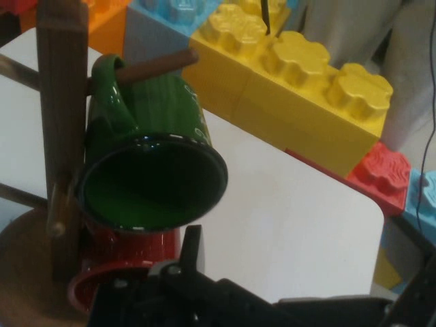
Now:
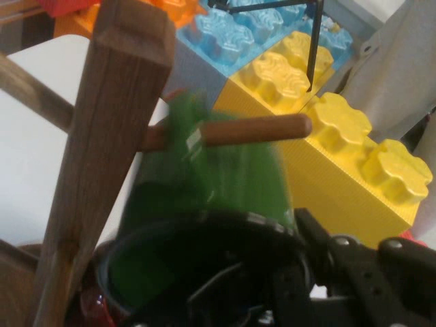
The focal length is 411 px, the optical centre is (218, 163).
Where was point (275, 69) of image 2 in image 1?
[232, 20]
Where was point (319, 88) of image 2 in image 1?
[278, 30]
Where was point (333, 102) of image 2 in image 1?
[290, 39]
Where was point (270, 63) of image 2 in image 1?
[226, 15]
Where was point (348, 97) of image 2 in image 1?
[308, 33]
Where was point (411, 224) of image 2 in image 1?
[379, 136]
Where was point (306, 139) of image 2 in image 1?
[271, 80]
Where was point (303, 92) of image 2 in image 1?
[262, 36]
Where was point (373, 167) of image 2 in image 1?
[337, 92]
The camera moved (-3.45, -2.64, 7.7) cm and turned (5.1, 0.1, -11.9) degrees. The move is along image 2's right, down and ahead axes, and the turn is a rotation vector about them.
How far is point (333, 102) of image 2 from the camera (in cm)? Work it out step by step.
Match in image 1: (290, 39)
Lens distortion: small
With the camera's turn undone = (290, 39) rotated by (-5.1, -0.1, 11.9) degrees = (308, 95)
Parallax in x = 308 - 333 = -25 px
Pixels from centre = 308 - 218 = 90 px
Depth = (focal length * move right - pixels from centre * move ahead) / parallax = (411 * (-3.45) - 90 * 7.7) / (-25) = (-1417.95 - 693) / (-25) = -2110.95 / (-25) = 84.4 cm
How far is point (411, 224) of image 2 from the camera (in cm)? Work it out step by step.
Match in image 1: (379, 136)
Lens distortion: small
With the camera's turn undone = (379, 136) rotated by (-5.1, -0.1, 11.9) degrees = (377, 206)
Parallax in x = 377 - 411 = -34 px
Pixels from centre = 377 - 218 = 159 px
Depth = (focal length * move right - pixels from centre * move ahead) / parallax = (411 * (-3.45) - 159 * 7.7) / (-34) = (-1417.95 - 1224.3) / (-34) = -2642.25 / (-34) = 77.7 cm
